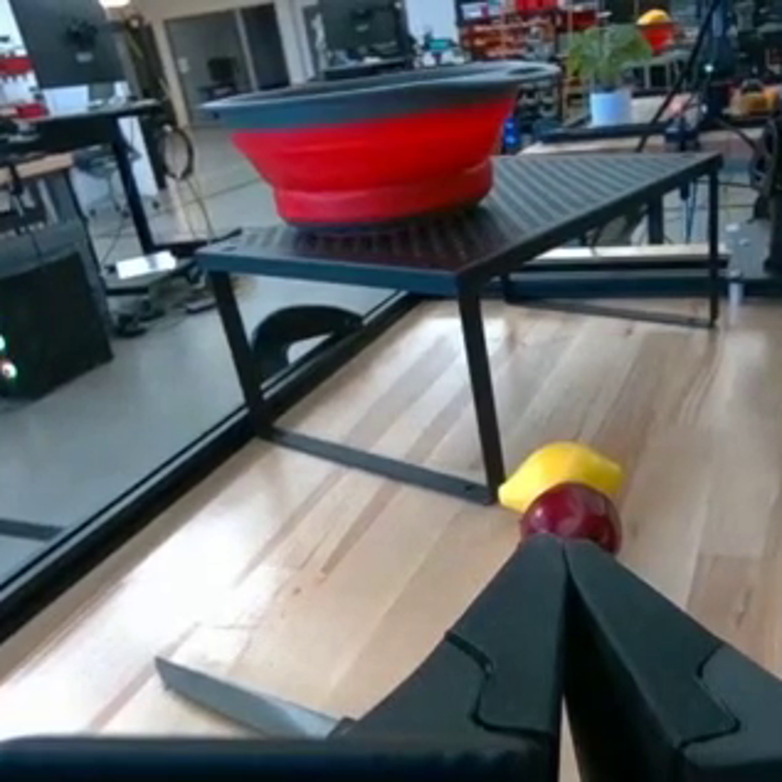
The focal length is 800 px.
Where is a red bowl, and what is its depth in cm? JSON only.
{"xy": [371, 146], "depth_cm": 43.6}
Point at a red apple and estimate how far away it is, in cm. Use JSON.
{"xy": [573, 514], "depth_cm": 37.0}
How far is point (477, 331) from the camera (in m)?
0.41
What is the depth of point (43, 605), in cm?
41.8
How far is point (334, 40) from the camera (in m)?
3.16
